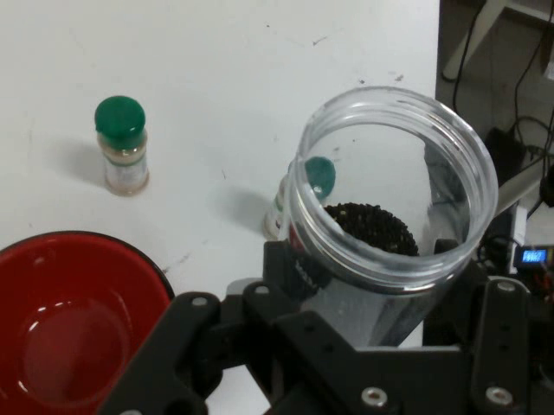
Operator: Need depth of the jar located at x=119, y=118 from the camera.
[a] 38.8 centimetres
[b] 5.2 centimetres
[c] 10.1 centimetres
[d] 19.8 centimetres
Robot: [a] 38.8 centimetres
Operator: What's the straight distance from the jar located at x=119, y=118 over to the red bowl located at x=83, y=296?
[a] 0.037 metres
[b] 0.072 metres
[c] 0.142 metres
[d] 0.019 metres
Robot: [c] 0.142 metres
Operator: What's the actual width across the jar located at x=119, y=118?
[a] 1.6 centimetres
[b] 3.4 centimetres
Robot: [b] 3.4 centimetres
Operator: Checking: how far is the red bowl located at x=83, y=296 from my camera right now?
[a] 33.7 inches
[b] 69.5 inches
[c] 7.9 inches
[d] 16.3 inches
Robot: [d] 16.3 inches
